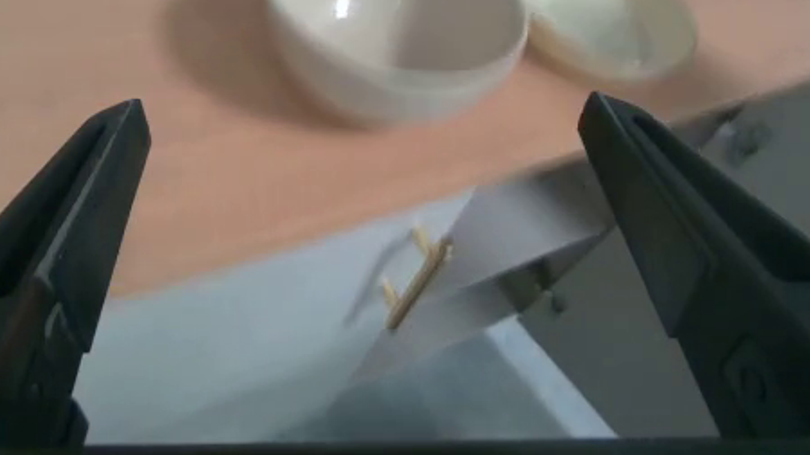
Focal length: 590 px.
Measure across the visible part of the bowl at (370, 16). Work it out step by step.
Physical size ≈ 13.1 cm
Edges: (270, 16), (524, 16)
Size in pixels = 524 - 270 = 254 px
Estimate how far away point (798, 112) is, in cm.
54.2
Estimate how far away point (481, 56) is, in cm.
31.9
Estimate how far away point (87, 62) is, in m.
0.299
